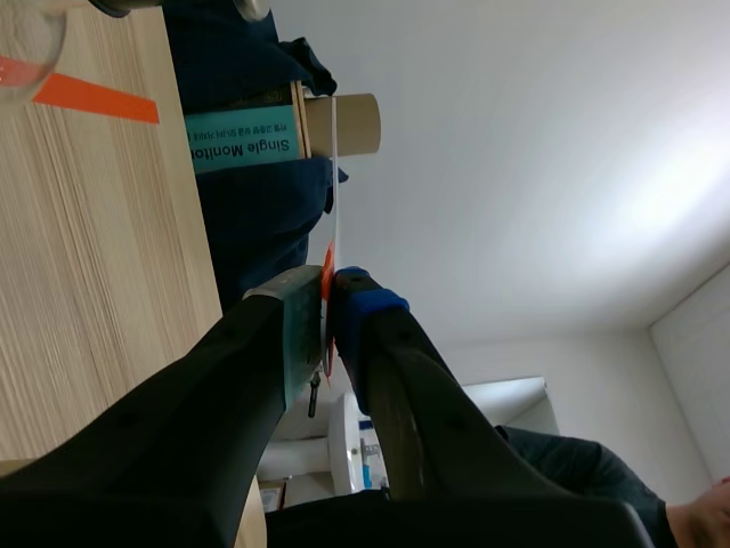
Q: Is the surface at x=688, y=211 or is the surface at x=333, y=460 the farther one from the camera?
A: the surface at x=333, y=460
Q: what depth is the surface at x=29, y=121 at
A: approximately 0.23 m
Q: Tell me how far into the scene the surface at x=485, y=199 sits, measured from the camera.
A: approximately 1.37 m
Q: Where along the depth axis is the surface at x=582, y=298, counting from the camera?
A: approximately 2.01 m
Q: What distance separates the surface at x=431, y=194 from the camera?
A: approximately 1.34 m
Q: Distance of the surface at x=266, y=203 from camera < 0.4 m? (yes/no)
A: no
